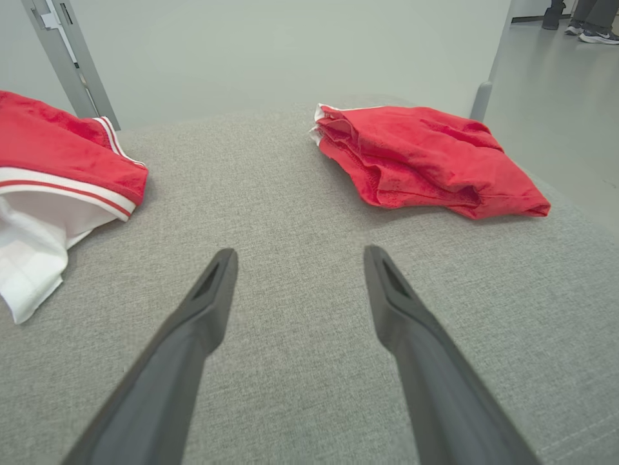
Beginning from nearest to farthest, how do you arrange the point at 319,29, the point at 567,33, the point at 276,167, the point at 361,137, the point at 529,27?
the point at 361,137
the point at 276,167
the point at 319,29
the point at 567,33
the point at 529,27

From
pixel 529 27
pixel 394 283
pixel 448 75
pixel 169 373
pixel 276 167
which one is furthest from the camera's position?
pixel 529 27

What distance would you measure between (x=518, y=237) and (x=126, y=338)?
0.281 m

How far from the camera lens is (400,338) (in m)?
0.079

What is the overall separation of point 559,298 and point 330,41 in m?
0.706

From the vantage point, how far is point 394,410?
6.42 inches

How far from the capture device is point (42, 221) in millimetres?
209

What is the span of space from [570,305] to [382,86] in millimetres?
750

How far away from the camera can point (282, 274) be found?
216 mm

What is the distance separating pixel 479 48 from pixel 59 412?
3.481 ft

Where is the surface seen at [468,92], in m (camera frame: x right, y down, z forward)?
(0.447, -0.396, 0.915)

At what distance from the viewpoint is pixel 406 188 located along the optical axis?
0.242m

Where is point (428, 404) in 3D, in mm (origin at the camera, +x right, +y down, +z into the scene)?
(23, 34, 63)

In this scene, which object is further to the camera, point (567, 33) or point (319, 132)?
point (567, 33)

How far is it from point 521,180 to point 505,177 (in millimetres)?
16

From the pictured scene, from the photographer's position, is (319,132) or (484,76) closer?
(319,132)

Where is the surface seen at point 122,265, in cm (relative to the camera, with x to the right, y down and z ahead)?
(-13.4, 2.3, 21.7)

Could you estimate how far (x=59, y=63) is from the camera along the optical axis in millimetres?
579

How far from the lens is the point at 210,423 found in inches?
6.11

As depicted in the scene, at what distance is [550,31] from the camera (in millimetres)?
2737

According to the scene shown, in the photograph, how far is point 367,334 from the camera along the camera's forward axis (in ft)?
0.621

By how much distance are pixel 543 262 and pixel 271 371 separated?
0.666 ft
